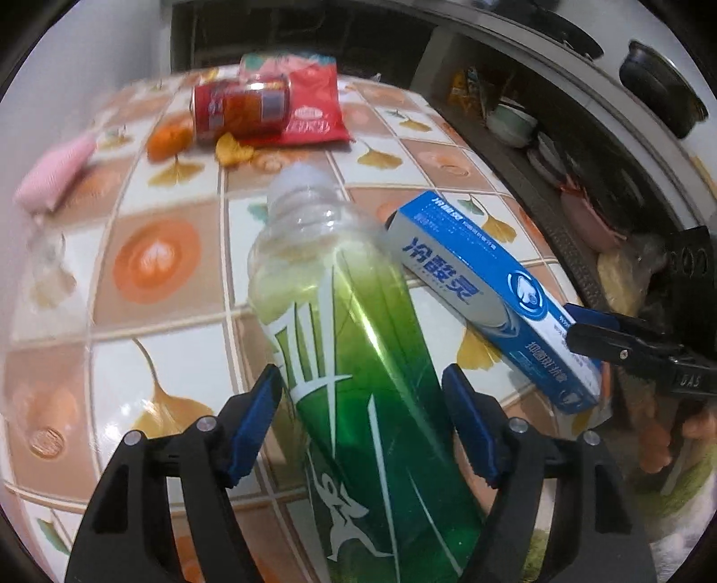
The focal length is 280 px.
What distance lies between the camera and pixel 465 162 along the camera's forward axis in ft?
0.97

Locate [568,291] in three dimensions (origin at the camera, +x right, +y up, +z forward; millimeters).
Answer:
(222, 12, 230)

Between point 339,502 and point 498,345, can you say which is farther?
point 498,345

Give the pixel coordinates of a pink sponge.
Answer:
(56, 173)

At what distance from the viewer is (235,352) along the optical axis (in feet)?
0.43

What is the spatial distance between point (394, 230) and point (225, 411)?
0.457 feet

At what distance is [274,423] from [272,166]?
19.5 cm

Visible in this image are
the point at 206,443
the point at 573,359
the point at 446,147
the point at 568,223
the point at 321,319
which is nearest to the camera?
the point at 206,443

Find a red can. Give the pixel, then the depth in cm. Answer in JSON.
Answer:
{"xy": [240, 107], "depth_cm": 17.3}

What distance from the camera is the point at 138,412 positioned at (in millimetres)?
98

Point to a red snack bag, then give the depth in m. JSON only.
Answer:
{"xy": [313, 107], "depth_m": 0.263}

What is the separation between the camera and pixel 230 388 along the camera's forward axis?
12.1 cm

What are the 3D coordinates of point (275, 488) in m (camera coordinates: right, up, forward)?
(-0.039, -0.087, 0.103)

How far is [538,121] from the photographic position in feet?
2.00

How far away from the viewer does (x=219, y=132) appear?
0.598 ft

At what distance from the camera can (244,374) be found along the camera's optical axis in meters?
0.13

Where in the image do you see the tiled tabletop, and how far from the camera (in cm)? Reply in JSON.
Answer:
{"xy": [157, 260], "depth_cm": 13.9}

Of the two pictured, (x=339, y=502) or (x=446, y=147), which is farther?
(x=446, y=147)

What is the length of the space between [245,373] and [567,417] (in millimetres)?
232

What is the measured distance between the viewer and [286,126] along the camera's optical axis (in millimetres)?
219

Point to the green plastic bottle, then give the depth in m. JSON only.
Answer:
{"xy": [358, 341], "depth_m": 0.085}

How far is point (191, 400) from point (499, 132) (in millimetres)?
972

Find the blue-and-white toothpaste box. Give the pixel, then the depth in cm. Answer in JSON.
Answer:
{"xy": [489, 291], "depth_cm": 15.3}
